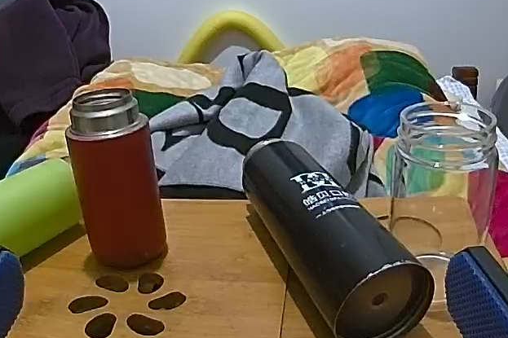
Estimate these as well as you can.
In standard image coordinates, is the x value of the black cup less than half the image width?
Answer:
no
After flipping this image so top swaps with bottom, is the black cup on the left or right?
Answer:
right
